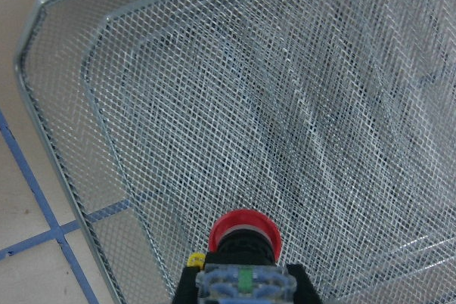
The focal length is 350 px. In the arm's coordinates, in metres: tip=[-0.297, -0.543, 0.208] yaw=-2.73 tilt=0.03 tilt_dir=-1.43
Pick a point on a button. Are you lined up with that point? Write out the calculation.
Button: pixel (243, 243)
Where the gripper would land: (241, 286)
Offset right in the image ≈ 0.003 m
Offset up in the image ≈ 0.016 m
Image right, in the arm's axes = (cos(yaw), sin(yaw)) = (cos(-2.73), sin(-2.73)) = (-0.916, -0.400)
Image up, in the arm's axes = (-sin(yaw), cos(yaw)) = (0.400, -0.916)
Move = offset right * image right + offset up * image up = 0.003 * (-0.916, -0.400) + 0.016 * (0.400, -0.916) = (0.004, -0.016) m
New position = tip + move = (-0.297, -0.543) + (0.004, -0.016) = (-0.293, -0.559) m
Distance to move = sqrt(0.004^2 + (-0.016)^2) = 0.016 m
Lined up (within 0.02 m)? 0.016 < 0.02, so yes
